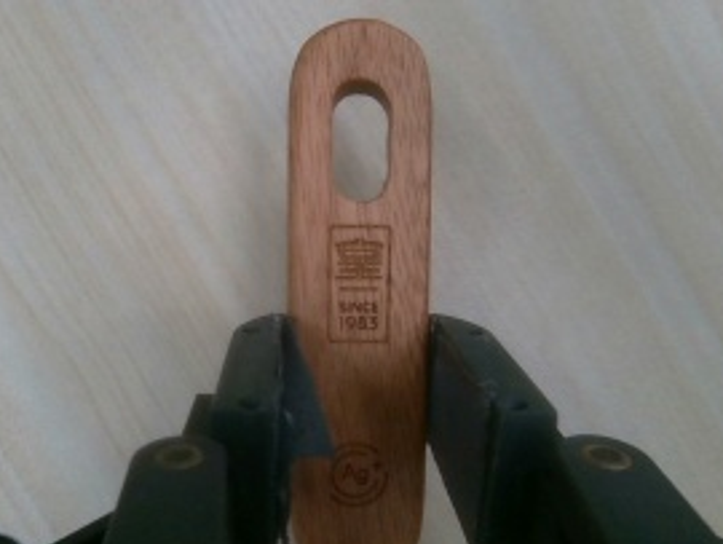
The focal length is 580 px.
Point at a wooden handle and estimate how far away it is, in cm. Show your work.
Position in the image: (360, 242)
Edge pixels: (297, 332), (426, 332)
Apparent size = 426 - 297 = 129 px
Actual size ~ 2.0 cm
Depth = focal length * actual size / apparent size = 580 * 2.0 / 129 = 9.0 cm
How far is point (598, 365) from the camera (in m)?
0.136
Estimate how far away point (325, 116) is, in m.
0.088
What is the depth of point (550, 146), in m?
0.136
